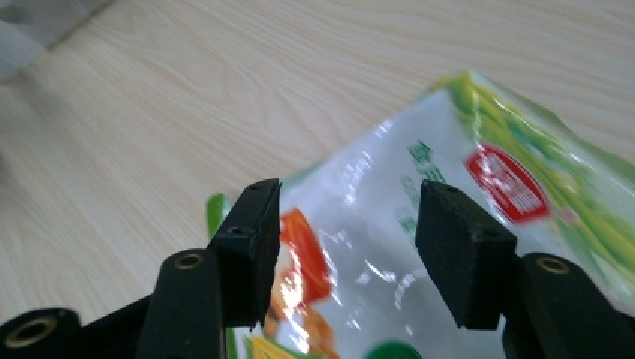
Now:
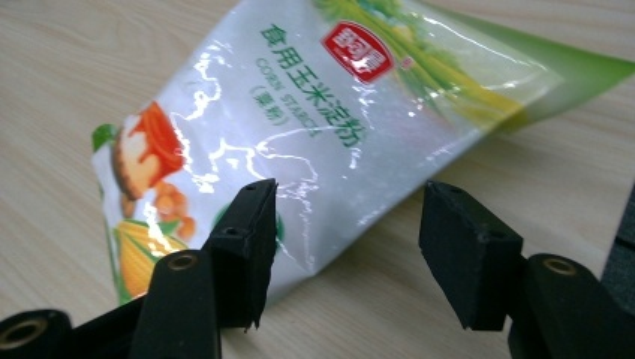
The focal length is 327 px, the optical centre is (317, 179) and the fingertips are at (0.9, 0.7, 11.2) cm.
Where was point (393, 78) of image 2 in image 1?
[550, 228]
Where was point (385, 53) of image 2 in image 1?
[540, 195]
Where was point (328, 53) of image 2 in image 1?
[471, 176]
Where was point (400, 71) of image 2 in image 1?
[560, 223]
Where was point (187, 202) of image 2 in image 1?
[335, 336]
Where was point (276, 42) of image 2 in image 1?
[421, 160]
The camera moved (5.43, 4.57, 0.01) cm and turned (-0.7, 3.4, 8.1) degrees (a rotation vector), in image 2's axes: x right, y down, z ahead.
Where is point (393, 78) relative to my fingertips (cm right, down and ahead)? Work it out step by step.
In image 1: (550, 228)
Lens distortion: small
With the camera's turn undone = (550, 228) rotated by (0.7, -3.4, -8.1) degrees = (526, 191)
Disparity in x = 526 − 393 = 133 px
Pixels from centre = 526 − 317 = 209 px
Depth = (focal length × move right − pixels from centre × move ahead) ÷ disparity = (327 × 5.43 − 209 × 0.01) ÷ 133 = (1775.61 − 2.09) ÷ 133 = 1773.52 ÷ 133 = 13.3 cm
Right of the camera = (x − centre x) × depth ÷ focal length = (393 − 317) × 13.3 ÷ 327 = 3.1 cm
Down from the camera = (y − centre y) × depth ÷ focal length = (78 − 179) × 13.3 ÷ 327 = -4.1 cm
From the fingertips = (right, down, depth) − fingertips = (3.1, -4.1, 13.3) − (0.9, 0.7, 11.2) = (2.2, -4.8, 2.1) cm
Between the fingers? no
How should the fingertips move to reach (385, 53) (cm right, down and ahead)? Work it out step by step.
In image 1: (540, 195)
Lens distortion: small
With the camera's turn undone = (540, 195) rotated by (0.7, -3.4, -8.1) degrees = (512, 161)
Disparity in x = 512 − 385 = 127 px
Pixels from centre = 512 − 317 = 195 px
Depth = (focal length × move right − pixels from centre × move ahead) ÷ disparity = (327 × 5.43 − 195 × 0.01) ÷ 127 = (1775.61 − 1.95) ÷ 127 = 1773.66 ÷ 127 = 14.0 cm
Right of the camera = (x − centre x) × depth ÷ focal length = (385 − 317) × 14.0 ÷ 327 = 2.9 cm
Down from the camera = (y − centre y) × depth ÷ focal length = (53 − 179) × 14.0 ÷ 327 = -5.4 cm
From the fingertips = (right, down, depth) − fingertips = (2.9, -5.4, 14.0) − (0.9, 0.7, 11.2) = (2.0, -6.1, 2.8) cm
Between the fingers? no
